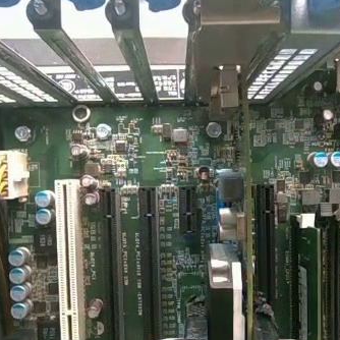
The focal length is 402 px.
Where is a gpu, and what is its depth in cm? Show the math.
Pixel: (228, 308)
Endpoints: (208, 333), (243, 333)
Span in the image = 243 − 208 = 35 px
Actual span ≈ 1.1 cm
Depth = focal length × actual span ÷ span in the image = 402 × 1.1 ÷ 35 = 12.6 cm
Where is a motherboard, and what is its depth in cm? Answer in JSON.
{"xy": [137, 147], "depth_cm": 21.3}
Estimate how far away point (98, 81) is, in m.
0.167
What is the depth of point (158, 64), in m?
0.216
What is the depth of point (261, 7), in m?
0.107
